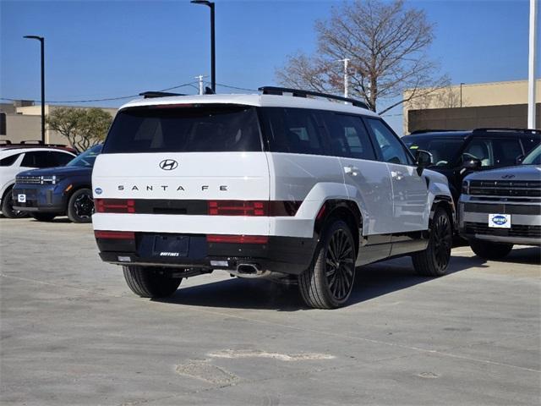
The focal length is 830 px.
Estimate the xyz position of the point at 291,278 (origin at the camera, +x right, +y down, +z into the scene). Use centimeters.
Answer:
(19, 71, 775)

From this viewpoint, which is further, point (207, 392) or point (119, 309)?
point (119, 309)

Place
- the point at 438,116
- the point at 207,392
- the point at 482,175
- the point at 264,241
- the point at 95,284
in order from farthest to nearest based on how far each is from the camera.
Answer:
the point at 438,116 → the point at 482,175 → the point at 95,284 → the point at 264,241 → the point at 207,392

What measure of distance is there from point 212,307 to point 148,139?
70.2 inches

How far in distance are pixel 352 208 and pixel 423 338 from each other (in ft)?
5.66

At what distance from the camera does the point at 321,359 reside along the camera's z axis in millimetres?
6031

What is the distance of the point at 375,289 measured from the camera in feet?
30.7

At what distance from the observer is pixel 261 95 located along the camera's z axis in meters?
7.50

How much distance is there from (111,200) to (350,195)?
2.26 metres

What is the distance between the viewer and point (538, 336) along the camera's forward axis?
275 inches

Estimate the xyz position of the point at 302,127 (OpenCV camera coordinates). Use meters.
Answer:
(0.29, -0.70, 7.70)

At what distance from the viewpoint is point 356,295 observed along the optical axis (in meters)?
8.92

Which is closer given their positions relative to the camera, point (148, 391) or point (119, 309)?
point (148, 391)

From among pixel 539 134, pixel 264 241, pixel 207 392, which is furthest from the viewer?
pixel 539 134

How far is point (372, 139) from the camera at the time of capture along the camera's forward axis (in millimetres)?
8867

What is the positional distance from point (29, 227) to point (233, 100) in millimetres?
11112

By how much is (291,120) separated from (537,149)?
6132 millimetres

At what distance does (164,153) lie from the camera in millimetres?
7457

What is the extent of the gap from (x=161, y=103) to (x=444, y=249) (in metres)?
4.45

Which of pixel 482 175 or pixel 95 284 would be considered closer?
pixel 95 284

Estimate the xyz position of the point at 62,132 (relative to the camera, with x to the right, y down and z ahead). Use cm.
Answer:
(-1786, -607, 7138)

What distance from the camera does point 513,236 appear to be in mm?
10812

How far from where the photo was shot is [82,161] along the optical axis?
1938 centimetres
